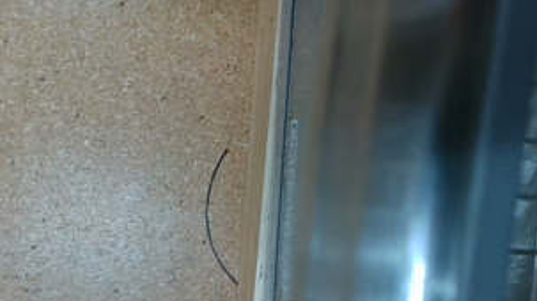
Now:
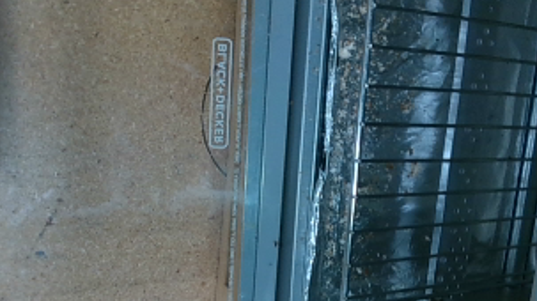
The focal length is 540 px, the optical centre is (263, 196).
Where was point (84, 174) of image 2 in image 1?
[56, 276]
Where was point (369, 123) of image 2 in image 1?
moved
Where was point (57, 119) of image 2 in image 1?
[28, 211]
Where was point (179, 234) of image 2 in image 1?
out of view
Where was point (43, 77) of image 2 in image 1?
[13, 163]
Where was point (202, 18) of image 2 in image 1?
[208, 93]
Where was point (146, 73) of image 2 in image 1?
[136, 158]
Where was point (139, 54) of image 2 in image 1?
[127, 136]
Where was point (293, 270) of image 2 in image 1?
out of view
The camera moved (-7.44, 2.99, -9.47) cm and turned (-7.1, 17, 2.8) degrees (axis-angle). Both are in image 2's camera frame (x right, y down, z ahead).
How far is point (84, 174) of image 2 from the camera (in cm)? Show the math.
In image 1: (56, 276)
Lens distortion: small
Without the rotation = (56, 276) rotated by (7.1, -17, -2.8) degrees = (-150, 232)
Parallax in x = -150 − 84 = -234 px
Pixels from centre = -150 − 263 = -413 px
Depth = (focal length × move right − pixels from centre × move ahead) ÷ parallax = (540 × (-7.44) − (-413) × (-9.47)) ÷ (-234) = (-4017.6 − 3911.11) ÷ (-234) = -7928.71 ÷ (-234) = 33.9 cm
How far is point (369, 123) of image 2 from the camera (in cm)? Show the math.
In image 1: it moved, so can't triangulate
Estimated depth ≈ 33.2 cm
